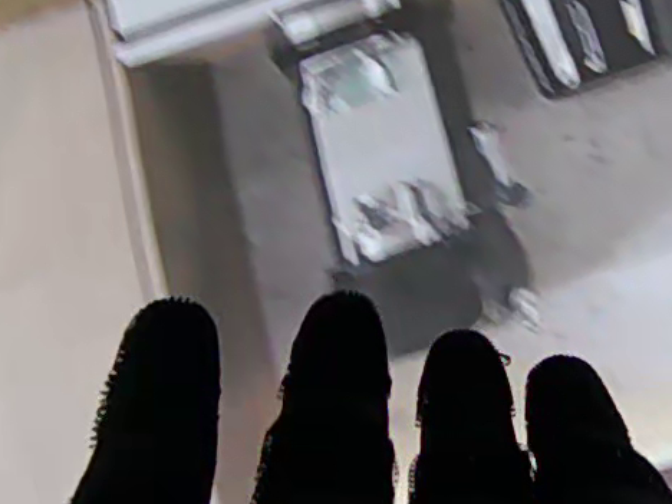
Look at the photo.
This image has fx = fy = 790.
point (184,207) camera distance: 52 cm.
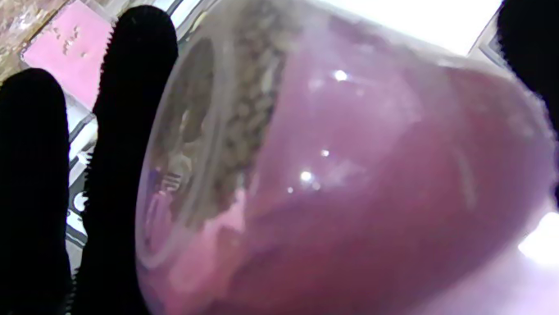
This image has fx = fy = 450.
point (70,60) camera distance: 25 cm.
